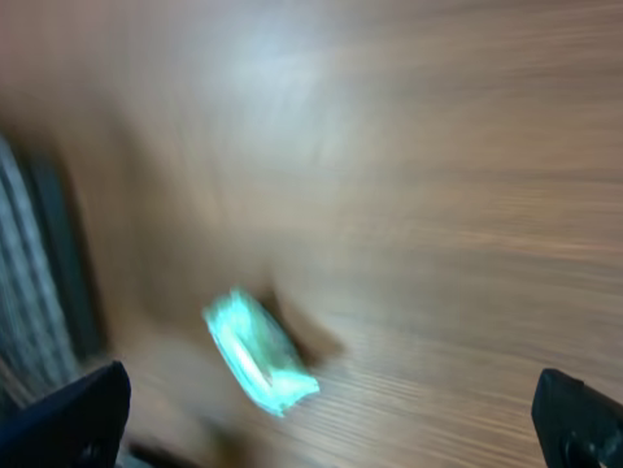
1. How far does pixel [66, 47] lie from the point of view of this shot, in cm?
roughly 47.2 centimeters
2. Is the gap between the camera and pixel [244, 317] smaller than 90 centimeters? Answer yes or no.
yes
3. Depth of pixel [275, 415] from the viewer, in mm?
roughly 462 millimeters
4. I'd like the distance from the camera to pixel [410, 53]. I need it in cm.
roughly 29.1 centimeters
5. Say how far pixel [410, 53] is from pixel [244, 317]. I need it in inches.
roughly 10.7 inches
